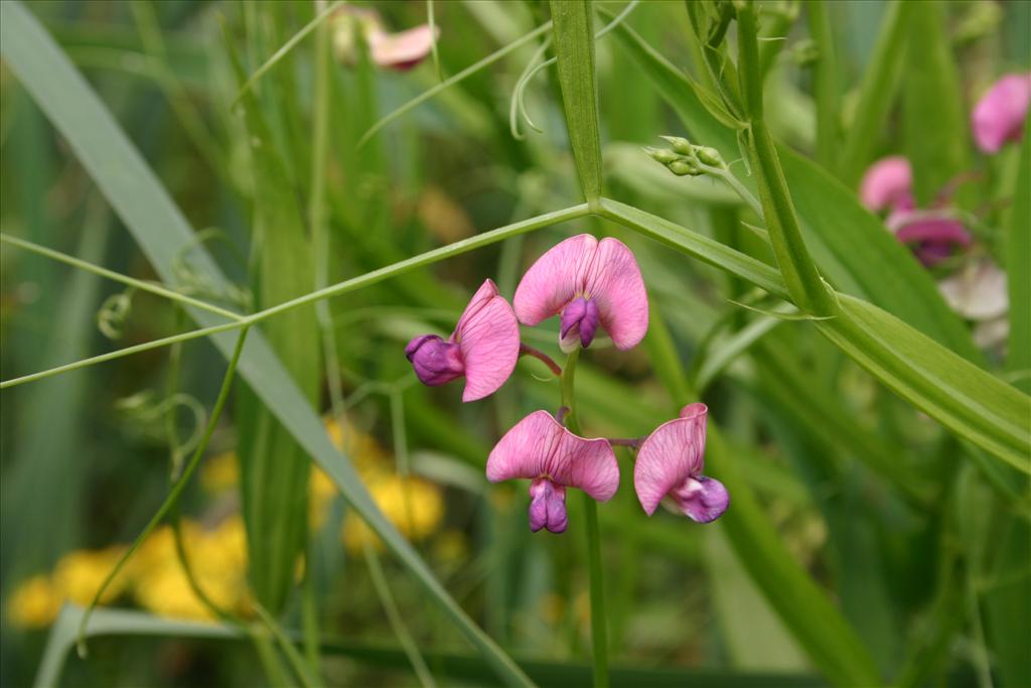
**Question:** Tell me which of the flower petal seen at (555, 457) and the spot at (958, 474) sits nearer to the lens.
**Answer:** The flower petal seen at (555, 457)

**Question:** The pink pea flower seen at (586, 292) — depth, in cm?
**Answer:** 20.3 centimetres

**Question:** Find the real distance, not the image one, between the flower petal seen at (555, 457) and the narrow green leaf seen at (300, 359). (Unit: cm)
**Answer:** 9.3 centimetres

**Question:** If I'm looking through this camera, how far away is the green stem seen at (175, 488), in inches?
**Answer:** 9.3 inches

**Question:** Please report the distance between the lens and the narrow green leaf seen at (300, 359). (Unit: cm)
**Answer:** 28.3 centimetres

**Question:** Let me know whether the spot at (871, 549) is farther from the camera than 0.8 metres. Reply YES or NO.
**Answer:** NO

